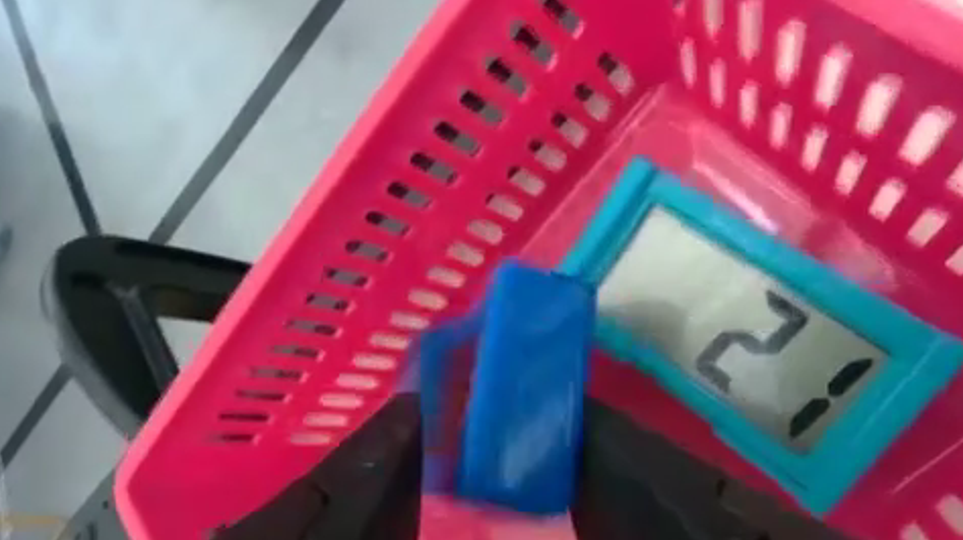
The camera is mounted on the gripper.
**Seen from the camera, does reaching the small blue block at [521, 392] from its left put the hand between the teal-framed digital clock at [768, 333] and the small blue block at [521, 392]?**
no

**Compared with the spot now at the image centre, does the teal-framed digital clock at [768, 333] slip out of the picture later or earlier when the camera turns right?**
later

